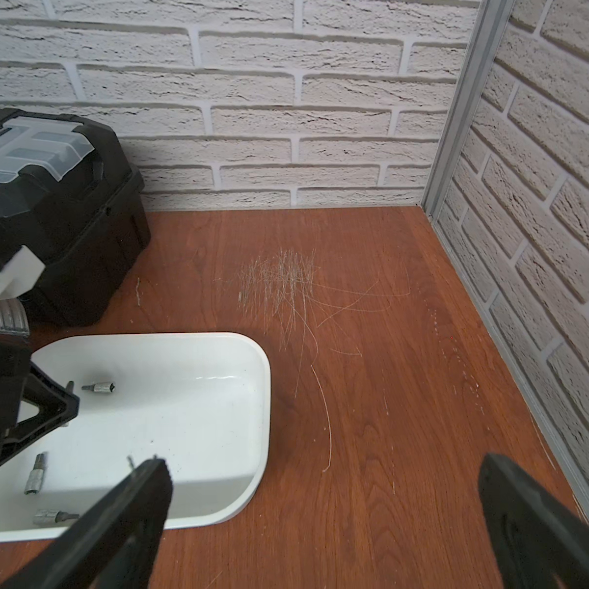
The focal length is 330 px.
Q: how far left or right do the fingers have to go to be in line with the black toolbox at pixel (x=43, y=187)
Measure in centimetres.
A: 28.7 centimeters left
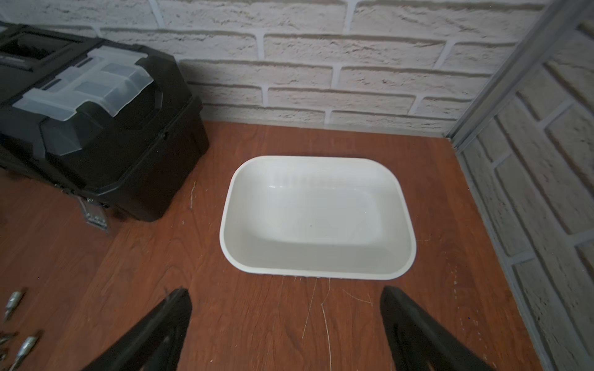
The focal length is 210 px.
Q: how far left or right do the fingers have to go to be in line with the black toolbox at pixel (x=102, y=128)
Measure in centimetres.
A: 20.5 centimeters left
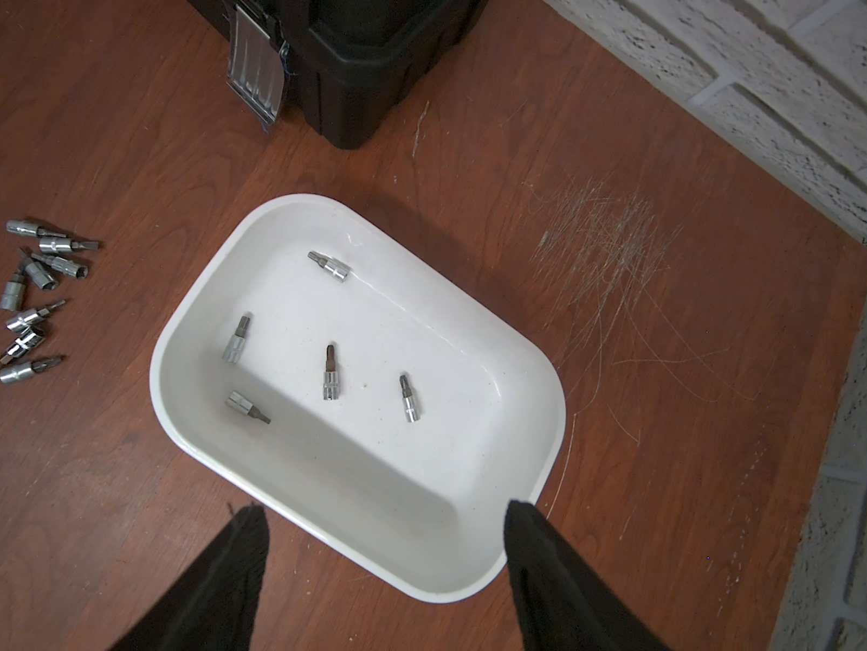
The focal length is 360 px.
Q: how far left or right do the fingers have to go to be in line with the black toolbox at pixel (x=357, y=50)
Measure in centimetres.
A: 1.9 centimeters left
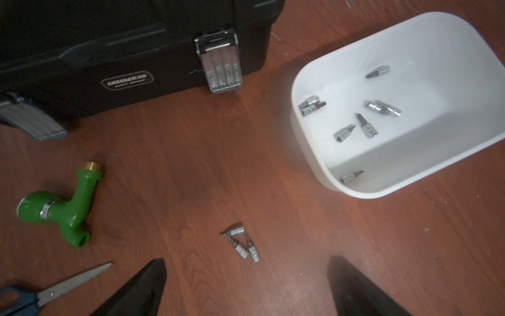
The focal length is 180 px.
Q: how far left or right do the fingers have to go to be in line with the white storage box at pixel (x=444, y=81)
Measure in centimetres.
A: 29.7 centimeters right
